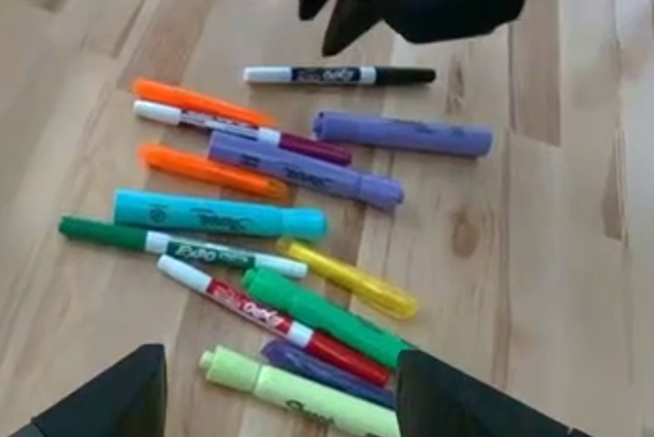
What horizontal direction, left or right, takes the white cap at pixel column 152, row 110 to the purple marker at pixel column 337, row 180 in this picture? right
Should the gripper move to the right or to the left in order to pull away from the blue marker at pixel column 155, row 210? right
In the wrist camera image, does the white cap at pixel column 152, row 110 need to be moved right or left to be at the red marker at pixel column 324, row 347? right
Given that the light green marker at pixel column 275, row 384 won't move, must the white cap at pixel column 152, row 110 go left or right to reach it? right
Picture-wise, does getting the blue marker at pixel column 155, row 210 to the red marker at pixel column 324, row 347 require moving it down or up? down
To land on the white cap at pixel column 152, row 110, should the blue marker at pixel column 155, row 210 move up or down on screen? up
